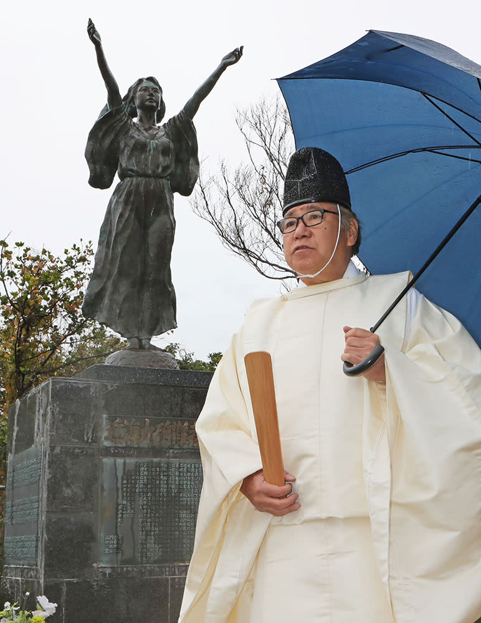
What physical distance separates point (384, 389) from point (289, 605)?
0.76 meters

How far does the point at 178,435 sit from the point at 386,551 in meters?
2.64

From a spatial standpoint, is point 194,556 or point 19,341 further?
point 19,341

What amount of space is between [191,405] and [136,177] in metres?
1.76

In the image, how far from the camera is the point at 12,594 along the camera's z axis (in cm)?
455

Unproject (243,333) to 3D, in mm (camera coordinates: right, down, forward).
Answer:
(11, 86, 2828)

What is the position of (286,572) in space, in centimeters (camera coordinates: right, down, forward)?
(15, 84, 233)

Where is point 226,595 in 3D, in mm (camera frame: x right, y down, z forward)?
(-46, 942, 2402)

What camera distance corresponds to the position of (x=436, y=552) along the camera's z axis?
2141 mm

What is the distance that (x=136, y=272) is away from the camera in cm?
531

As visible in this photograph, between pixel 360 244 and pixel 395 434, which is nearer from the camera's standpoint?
pixel 395 434

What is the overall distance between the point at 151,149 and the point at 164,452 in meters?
2.22

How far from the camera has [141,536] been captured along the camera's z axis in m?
4.34

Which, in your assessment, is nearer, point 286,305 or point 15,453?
point 286,305

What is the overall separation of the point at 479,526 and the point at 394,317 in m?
0.75

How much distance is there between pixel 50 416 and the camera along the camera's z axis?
4.36 meters

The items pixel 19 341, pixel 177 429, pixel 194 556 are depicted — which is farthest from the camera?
pixel 19 341

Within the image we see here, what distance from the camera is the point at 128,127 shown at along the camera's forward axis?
5348mm

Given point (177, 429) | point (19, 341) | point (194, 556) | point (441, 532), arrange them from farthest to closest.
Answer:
point (19, 341), point (177, 429), point (194, 556), point (441, 532)

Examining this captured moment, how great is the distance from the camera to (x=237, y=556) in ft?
8.04

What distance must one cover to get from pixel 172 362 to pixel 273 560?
9.18 feet

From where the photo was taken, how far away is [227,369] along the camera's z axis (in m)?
2.81

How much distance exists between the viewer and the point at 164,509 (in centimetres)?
445
